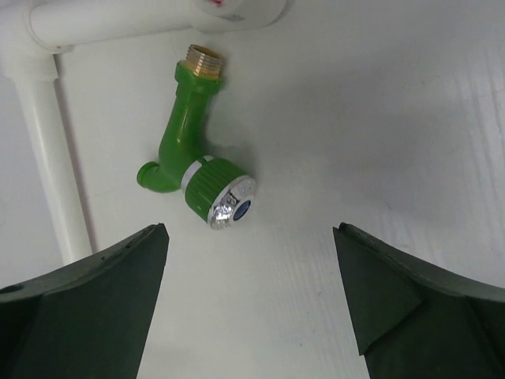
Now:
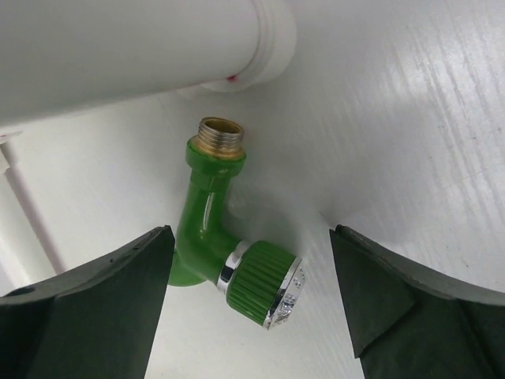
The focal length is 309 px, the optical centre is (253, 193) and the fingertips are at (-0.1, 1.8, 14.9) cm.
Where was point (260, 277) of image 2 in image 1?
[211, 180]
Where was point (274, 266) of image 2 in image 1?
[224, 174]
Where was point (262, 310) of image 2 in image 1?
[207, 204]
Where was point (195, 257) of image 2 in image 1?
[171, 163]
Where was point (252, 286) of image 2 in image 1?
[204, 185]
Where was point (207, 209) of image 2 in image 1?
[185, 119]
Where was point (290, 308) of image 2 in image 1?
[232, 208]
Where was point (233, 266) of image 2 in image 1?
[194, 170]
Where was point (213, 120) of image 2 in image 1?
[202, 48]
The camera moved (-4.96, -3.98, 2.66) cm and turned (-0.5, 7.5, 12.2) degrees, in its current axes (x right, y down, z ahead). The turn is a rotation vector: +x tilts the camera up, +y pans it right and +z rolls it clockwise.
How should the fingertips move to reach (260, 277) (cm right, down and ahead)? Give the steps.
Match in image 1: (211, 180)
Lens distortion: small
Without the rotation = (211, 180) rotated by (0.5, -7.5, -12.2) degrees = (167, 191)
Parallax in x = 167 - 260 = -93 px
Pixels from centre = 167 - 253 = -86 px
Depth = (focal length * move right - pixels from centre * move ahead) / parallax = (309 * (-4.96) - (-86) * 2.66) / (-93) = (-1532.64 - (-228.76)) / (-93) = -1303.88 / (-93) = 14.0 cm
Right of the camera = (x - centre x) * depth / focal length = (260 - 253) * 14.0 / 309 = 0.3 cm
Down from the camera = (y - centre y) * depth / focal length = (277 - 193) * 14.0 / 309 = 3.8 cm
From the fingertips = (right, down, depth) - fingertips = (0.3, 3.8, 14.0) - (-0.1, 1.8, 14.9) = (0.4, 2.0, -0.9) cm
Between the fingers? yes
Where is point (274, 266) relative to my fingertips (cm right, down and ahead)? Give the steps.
Match in image 1: (224, 174)
Lens distortion: small
Without the rotation = (224, 174) rotated by (0.5, -7.5, -12.2) degrees = (179, 182)
Parallax in x = 179 - 274 = -95 px
Pixels from centre = 179 - 253 = -74 px
Depth = (focal length * move right - pixels from centre * move ahead) / parallax = (309 * (-4.96) - (-74) * 2.66) / (-95) = (-1532.64 - (-196.84)) / (-95) = -1335.8 / (-95) = 14.1 cm
Right of the camera = (x - centre x) * depth / focal length = (274 - 253) * 14.1 / 309 = 1.0 cm
Down from the camera = (y - centre y) * depth / focal length = (266 - 193) * 14.1 / 309 = 3.3 cm
From the fingertips = (right, down, depth) - fingertips = (1.0, 3.3, 14.1) - (-0.1, 1.8, 14.9) = (1.1, 1.5, -0.8) cm
Between the fingers? yes
